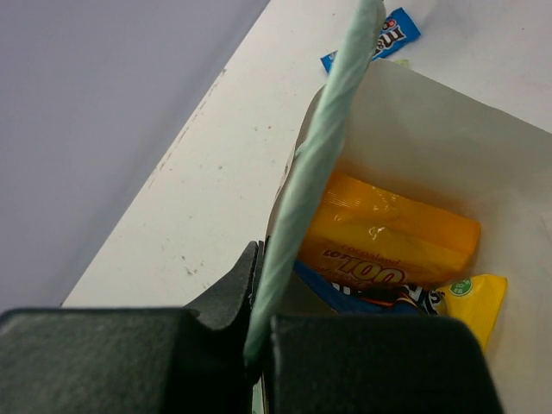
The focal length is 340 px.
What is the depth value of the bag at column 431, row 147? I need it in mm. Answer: 213 mm.
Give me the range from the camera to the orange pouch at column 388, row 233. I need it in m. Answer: 0.24 m.
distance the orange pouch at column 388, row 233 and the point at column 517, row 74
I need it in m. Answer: 0.32 m.
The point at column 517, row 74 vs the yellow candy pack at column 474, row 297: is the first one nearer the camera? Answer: Nope.
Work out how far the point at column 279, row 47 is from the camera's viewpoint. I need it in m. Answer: 0.64 m.
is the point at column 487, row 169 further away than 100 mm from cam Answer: Yep.
